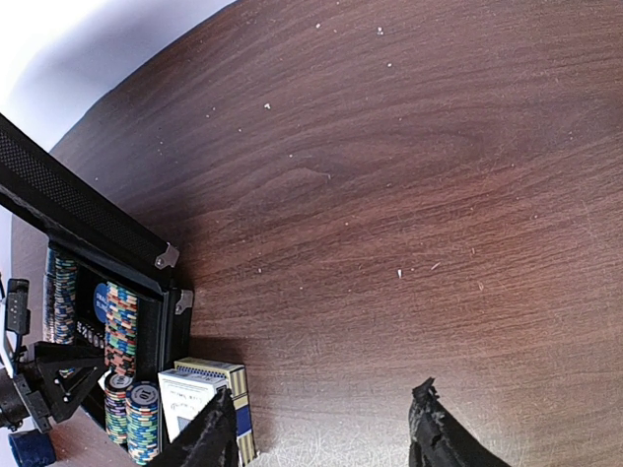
Depth of the spot at [502, 413] from the viewer?
A) 258 millimetres B) 395 millimetres C) 604 millimetres D) 169 millimetres
D) 169 millimetres
Are the camera and the spot at [184, 260] separated by more than 200 millimetres?
A) No B) Yes
B) Yes
Next, the distance between the spot at [184, 260] and the spot at [362, 198].
A) 362 millimetres B) 1616 millimetres C) 171 millimetres D) 765 millimetres
C) 171 millimetres
At what distance from the camera does the spot at [431, 108] appear?
A) 207 millimetres B) 333 millimetres
A) 207 millimetres
Depth to the spot at [35, 110], please.
A) 620 millimetres B) 392 millimetres
B) 392 millimetres
Determine whether the spot at [362, 198] is located at a distance greater than 100 millimetres from the camera.
A) Yes B) No
A) Yes
What's the range from the camera to the spot at [253, 244]?
A) 82 millimetres B) 259 millimetres C) 460 millimetres D) 145 millimetres
B) 259 millimetres
